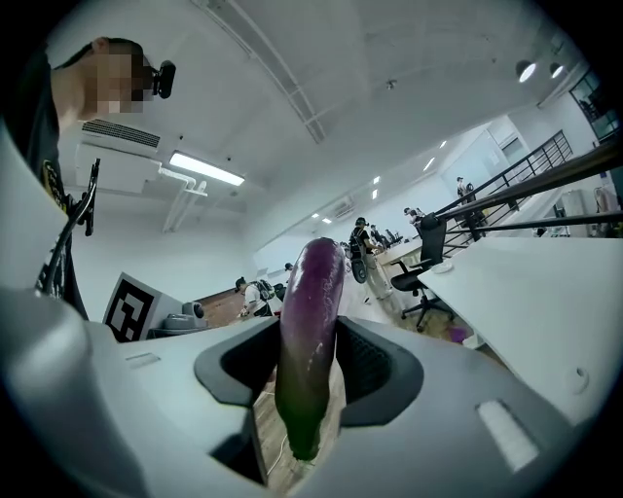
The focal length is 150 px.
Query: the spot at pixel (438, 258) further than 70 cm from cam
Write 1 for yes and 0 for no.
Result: 1
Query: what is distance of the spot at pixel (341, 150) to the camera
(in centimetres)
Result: 269.3 cm
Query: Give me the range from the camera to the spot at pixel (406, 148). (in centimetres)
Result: 228.8 cm
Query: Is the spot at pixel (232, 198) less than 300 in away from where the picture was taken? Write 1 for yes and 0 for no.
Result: 1
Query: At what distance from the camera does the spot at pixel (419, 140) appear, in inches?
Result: 85.4 in
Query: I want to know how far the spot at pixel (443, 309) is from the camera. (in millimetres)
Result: 1210 mm
